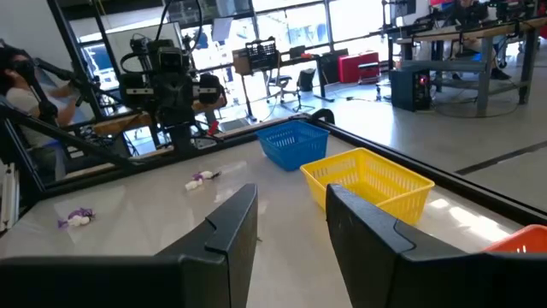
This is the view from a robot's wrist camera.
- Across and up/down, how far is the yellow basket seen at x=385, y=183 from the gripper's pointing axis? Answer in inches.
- 6.0 inches to the right, 4.9 inches down.
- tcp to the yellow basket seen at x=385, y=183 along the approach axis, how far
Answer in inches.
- 10.3 inches.
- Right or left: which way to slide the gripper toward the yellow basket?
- Right.
